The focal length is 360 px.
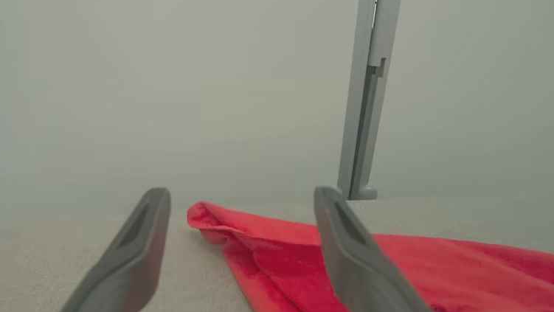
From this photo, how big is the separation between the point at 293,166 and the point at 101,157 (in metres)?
0.355

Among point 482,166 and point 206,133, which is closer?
point 206,133

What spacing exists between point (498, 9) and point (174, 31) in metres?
0.567

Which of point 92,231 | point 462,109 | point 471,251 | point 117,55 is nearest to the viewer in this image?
point 471,251

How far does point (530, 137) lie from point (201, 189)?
0.673m

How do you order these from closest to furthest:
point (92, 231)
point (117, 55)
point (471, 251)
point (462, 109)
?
point (471, 251) < point (92, 231) < point (117, 55) < point (462, 109)

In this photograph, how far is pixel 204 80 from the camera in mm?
610

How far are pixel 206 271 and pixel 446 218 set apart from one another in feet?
0.900

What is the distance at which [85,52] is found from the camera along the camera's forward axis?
1.814 feet

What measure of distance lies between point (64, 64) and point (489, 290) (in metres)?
0.616

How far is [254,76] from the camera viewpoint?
62.5 cm

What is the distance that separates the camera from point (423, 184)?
2.575 feet

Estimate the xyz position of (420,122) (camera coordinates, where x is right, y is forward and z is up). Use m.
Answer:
(0.277, 0.727, 0.064)

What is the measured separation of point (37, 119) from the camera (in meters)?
0.579

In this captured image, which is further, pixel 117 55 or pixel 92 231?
pixel 117 55

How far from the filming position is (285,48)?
24.26 inches

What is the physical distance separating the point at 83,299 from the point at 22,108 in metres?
0.642

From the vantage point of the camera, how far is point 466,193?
0.809 meters

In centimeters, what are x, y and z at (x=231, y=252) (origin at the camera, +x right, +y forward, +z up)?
(-4.2, 33.2, -8.9)

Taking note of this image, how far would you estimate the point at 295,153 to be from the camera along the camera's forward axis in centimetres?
69.8

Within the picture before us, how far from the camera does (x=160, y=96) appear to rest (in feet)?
1.985

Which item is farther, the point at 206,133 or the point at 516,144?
the point at 516,144

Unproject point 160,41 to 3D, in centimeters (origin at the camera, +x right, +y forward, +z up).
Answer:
(-19.0, 57.1, 18.6)
